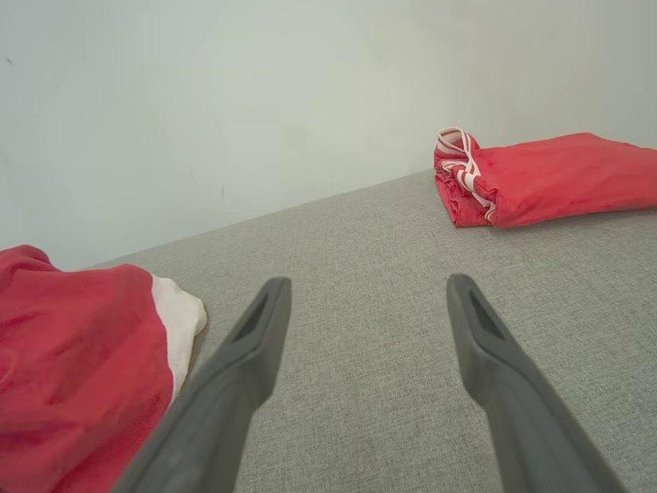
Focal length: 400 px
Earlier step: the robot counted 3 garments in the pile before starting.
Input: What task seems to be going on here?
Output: Probably folding clothes
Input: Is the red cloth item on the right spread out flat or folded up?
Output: Folded up
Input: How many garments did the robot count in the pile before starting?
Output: 3 garments
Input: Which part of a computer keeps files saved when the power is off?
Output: The storage drive
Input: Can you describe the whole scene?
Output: Two gripper fingers reach over a grey, fabric-like surface in front of a pale wall. A red cloth item with white striped trim lies at the right, near the wall. Another red cloth item with a white part is at the lower left, partly out of view.
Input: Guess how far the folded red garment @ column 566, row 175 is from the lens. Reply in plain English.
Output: Looks like 28.3 cm.
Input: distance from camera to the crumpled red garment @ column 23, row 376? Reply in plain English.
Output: The camera is 18.7 cm from the crumpled red garment @ column 23, row 376.
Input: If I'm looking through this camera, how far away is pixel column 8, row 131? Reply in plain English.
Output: Its depth is about 59.7 cm.
